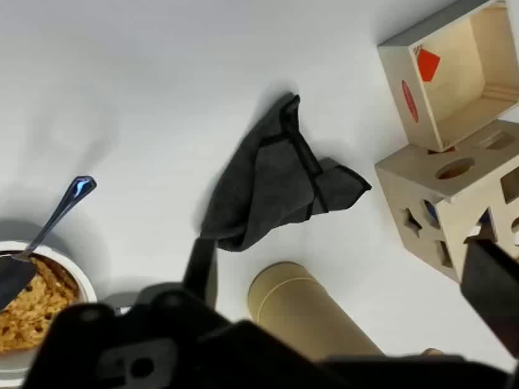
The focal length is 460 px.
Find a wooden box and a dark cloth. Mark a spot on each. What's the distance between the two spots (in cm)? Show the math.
Wooden box: at (447, 105), depth ≈ 58.7 cm
Dark cloth: at (281, 186), depth ≈ 50.4 cm
Difference across the image ≈ 24.2 cm
Depth difference = 58.7 - 50.4 = 8.3 cm
Straight-line distance = √(difference across the image² + depth difference²) = √(24.2² + 8.3²) = 25.6 cm
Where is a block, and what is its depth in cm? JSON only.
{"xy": [484, 190], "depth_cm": 48.6}
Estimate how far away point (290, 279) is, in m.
0.549
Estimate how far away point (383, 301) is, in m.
0.656
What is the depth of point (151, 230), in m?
0.523
